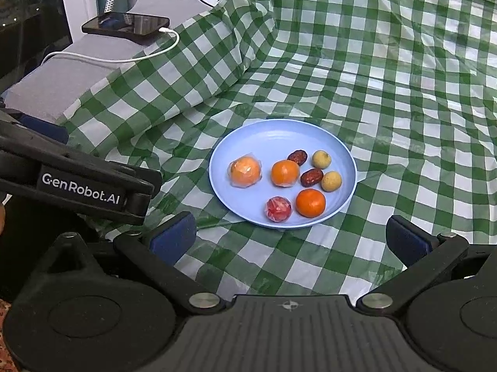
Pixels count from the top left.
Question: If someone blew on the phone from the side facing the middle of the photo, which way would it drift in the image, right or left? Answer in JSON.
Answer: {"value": "left"}

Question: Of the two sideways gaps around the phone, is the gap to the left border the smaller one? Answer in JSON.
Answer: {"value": "yes"}

